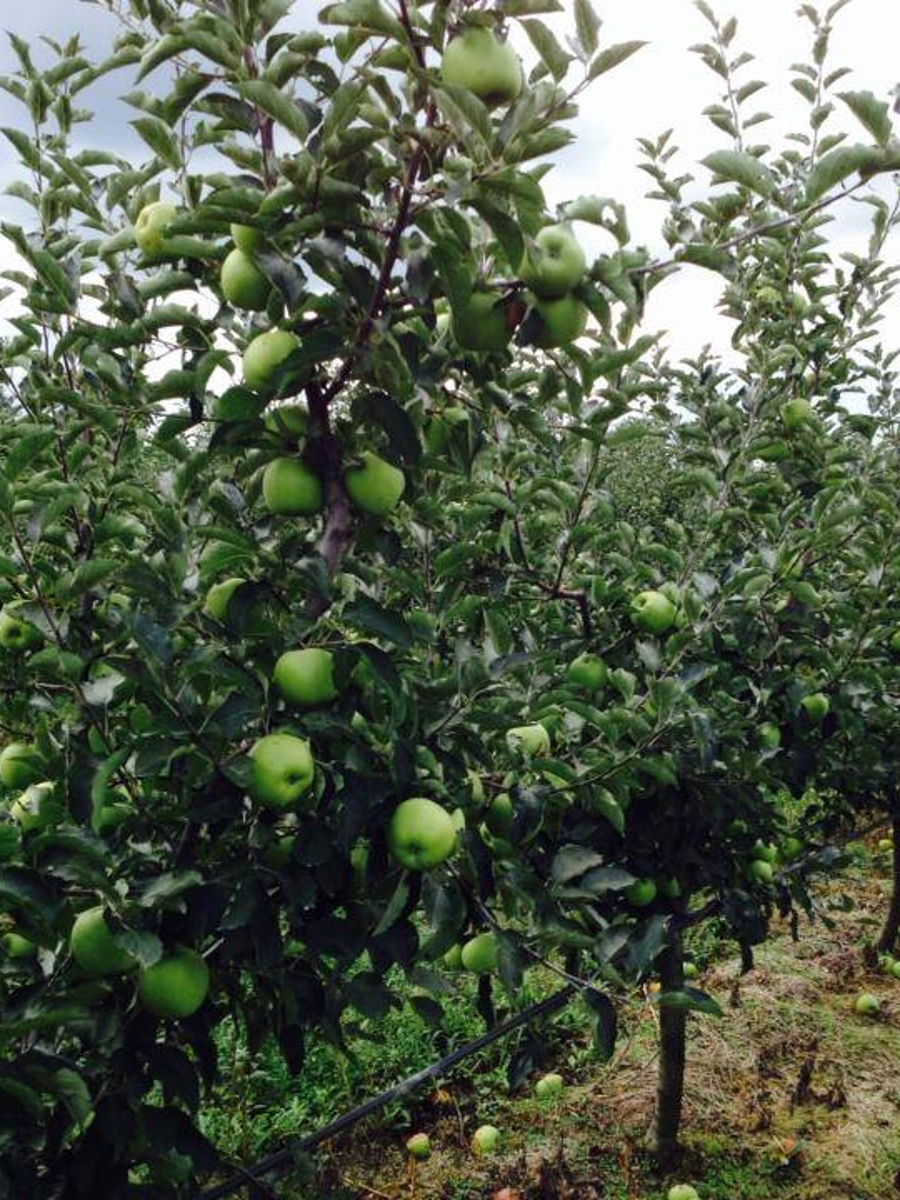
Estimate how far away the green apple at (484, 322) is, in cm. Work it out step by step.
Edge pixels: (481, 292), (481, 353)
Actual size ~ 9.5 cm
Apparent size = 353 - 292 = 61 px
Focal length ~ 960 px
Depth = focal length * actual size / apparent size = 960 * 9.5 / 61 = 149.5 cm
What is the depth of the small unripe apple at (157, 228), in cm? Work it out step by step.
Edge pixels: (167, 201), (144, 252)
Actual size ~ 9.3 cm
Apparent size = sqrt((167 - 144)**2 + (252 - 201)**2) = 56 px
Depth = focal length * actual size / apparent size = 960 * 9.3 / 56 = 159.4 cm
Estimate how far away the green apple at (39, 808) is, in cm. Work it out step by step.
Edge pixels: (10, 807), (63, 807)
Actual size ~ 9.4 cm
Apparent size = 63 - 10 = 53 px
Depth = focal length * actual size / apparent size = 960 * 9.4 / 53 = 170.3 cm
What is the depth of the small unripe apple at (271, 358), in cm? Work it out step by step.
Edge pixels: (288, 331), (246, 385)
Actual size ~ 10.4 cm
Apparent size = sqrt((288 - 246)**2 + (385 - 331)**2) = 68 px
Depth = focal length * actual size / apparent size = 960 * 10.4 / 68 = 146.8 cm
